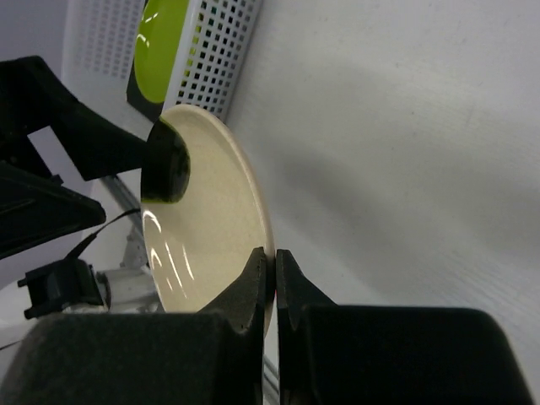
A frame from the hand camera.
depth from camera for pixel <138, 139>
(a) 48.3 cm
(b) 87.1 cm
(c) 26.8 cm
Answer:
(c) 26.8 cm
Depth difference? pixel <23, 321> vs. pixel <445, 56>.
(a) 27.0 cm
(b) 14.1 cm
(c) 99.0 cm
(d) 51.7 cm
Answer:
(b) 14.1 cm
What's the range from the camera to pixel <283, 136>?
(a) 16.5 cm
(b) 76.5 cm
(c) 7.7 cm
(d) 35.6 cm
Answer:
(d) 35.6 cm
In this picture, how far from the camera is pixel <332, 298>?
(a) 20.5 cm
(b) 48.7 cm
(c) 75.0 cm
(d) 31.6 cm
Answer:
(d) 31.6 cm
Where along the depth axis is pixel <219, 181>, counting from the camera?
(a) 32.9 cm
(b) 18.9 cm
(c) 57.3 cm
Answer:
(b) 18.9 cm
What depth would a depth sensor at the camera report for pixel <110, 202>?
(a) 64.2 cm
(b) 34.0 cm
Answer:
(a) 64.2 cm
